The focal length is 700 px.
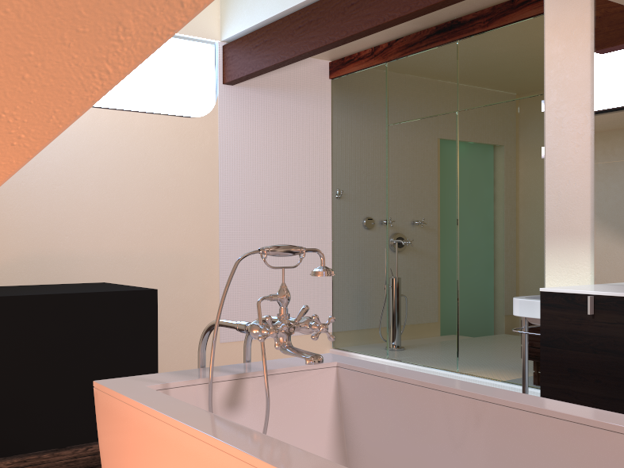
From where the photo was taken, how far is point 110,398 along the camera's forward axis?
5.70 feet

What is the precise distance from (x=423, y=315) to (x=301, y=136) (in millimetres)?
1756

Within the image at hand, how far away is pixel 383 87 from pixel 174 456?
4314mm

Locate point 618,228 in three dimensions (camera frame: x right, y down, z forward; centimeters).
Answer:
(117, -2, 275)

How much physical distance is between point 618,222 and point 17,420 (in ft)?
9.20

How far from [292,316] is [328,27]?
2.34 meters

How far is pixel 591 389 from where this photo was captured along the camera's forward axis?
2.44 metres

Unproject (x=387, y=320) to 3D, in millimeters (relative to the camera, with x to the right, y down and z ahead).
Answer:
(567, 657, 5325)

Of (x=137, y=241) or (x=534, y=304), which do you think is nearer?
(x=534, y=304)

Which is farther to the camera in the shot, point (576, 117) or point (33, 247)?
point (33, 247)

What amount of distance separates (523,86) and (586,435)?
10.7 feet

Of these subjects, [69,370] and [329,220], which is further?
[329,220]

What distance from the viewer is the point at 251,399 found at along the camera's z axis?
6.42ft

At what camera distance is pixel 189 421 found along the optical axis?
1.43 m

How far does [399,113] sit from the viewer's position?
17.2ft

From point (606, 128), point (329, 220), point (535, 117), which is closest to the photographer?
point (606, 128)

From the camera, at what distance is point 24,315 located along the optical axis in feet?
10.8

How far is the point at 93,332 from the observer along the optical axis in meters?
3.51

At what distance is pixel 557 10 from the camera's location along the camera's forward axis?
118 inches

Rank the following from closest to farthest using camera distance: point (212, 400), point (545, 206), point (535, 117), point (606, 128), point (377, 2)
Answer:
1. point (212, 400)
2. point (606, 128)
3. point (545, 206)
4. point (377, 2)
5. point (535, 117)

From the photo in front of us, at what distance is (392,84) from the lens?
5.30 m

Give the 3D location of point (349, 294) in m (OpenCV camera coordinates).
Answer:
(0.30, 0.49, 5.67)

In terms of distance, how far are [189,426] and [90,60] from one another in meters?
0.98
